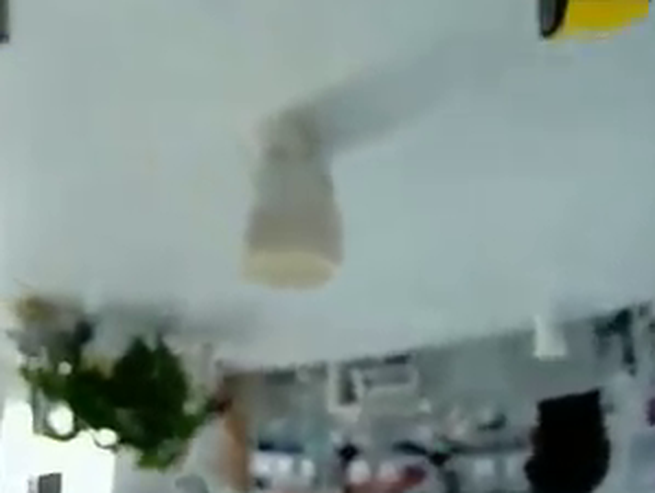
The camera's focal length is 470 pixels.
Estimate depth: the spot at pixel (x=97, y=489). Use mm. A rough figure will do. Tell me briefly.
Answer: 4751 mm from the camera.
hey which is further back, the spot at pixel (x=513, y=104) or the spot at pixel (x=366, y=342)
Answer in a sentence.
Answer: It's the spot at pixel (x=366, y=342).
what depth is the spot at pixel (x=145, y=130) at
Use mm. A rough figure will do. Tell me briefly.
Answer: Depth: 340 mm.
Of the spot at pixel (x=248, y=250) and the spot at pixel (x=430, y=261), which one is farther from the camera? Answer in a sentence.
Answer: The spot at pixel (x=430, y=261) is further away.
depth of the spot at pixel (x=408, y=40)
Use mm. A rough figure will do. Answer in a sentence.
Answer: Its depth is about 267 mm.
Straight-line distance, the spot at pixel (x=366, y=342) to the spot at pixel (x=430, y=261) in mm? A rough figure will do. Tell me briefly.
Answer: Straight line: 500 mm.
